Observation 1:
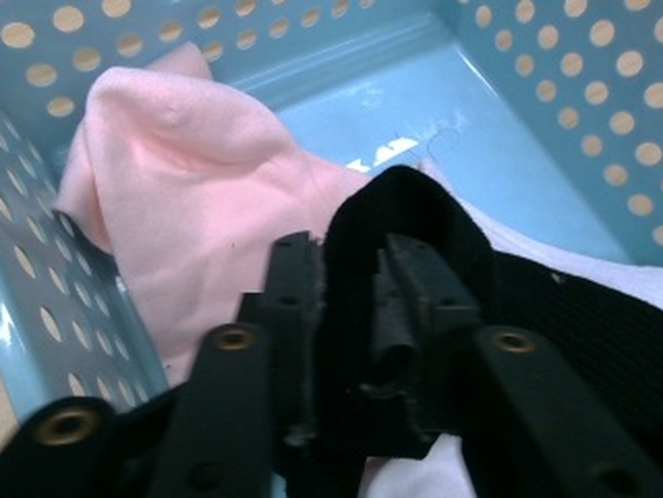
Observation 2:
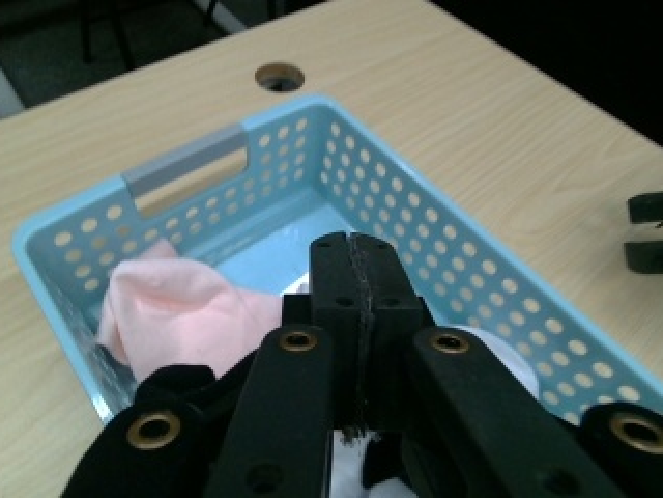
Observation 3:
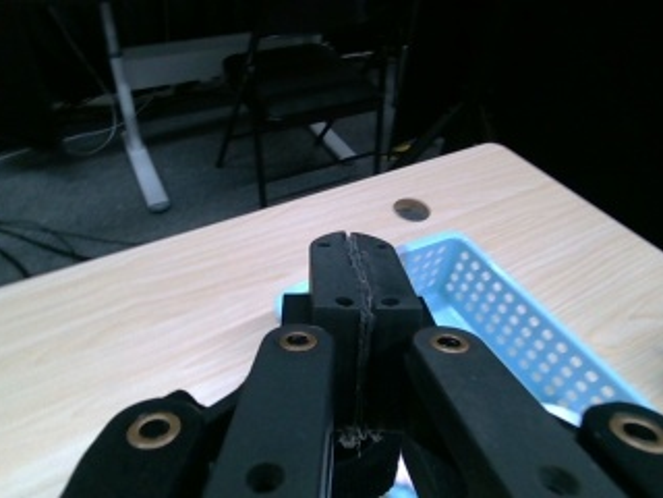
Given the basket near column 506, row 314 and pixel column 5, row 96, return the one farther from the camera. Pixel column 5, row 96
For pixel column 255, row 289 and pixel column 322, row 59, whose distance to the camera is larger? Pixel column 322, row 59
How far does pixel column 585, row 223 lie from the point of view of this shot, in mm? ~636 millimetres
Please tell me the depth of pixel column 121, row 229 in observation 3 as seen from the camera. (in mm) ~1415 millimetres
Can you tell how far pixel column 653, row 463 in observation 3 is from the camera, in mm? ~53 millimetres
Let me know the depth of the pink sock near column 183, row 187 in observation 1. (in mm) ~159 millimetres
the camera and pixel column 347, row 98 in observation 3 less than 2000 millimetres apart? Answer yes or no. Yes
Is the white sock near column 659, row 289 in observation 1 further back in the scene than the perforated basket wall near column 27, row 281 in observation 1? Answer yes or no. Yes
